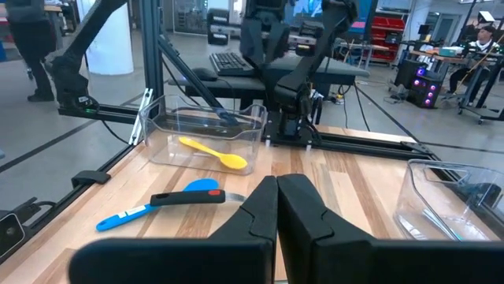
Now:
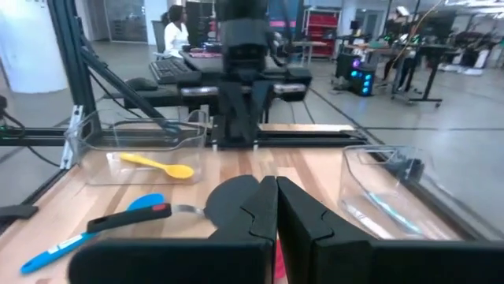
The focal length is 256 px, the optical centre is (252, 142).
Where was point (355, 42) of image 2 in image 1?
[423, 48]
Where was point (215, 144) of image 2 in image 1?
[268, 140]
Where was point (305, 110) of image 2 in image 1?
[360, 117]
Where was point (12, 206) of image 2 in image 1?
[90, 171]
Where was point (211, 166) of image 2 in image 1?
[263, 160]
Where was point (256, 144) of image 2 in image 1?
[309, 145]
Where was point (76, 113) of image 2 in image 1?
[147, 95]
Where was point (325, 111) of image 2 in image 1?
[380, 120]
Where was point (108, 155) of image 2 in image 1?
[169, 137]
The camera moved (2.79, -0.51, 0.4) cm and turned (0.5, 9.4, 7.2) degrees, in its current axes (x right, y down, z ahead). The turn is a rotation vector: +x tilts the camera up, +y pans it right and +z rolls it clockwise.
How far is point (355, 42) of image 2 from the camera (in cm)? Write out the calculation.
In image 1: (423, 48)
Lens distortion: small
Without the rotation = (423, 48) rotated by (-0.5, -9.4, -7.2) degrees = (356, 42)
Disparity in x = 356 - 355 = 1 px, too small to triangulate
Estimated depth: about 494.6 cm
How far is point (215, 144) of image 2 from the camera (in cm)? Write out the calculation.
In image 1: (268, 140)
Lens distortion: small
Without the rotation = (268, 140) rotated by (-0.5, -9.4, -7.2) degrees = (226, 143)
Disparity in x = 226 - 215 = 11 px
Pixels from centre = 226 - 252 = -26 px
Depth = (focal length * move right - pixels from centre * move ahead) / disparity = (256 * 2.79 - (-26) * 0.4) / 11 = (714.24 - (-10.4)) / 11 = 724.64 / 11 = 65.9 cm
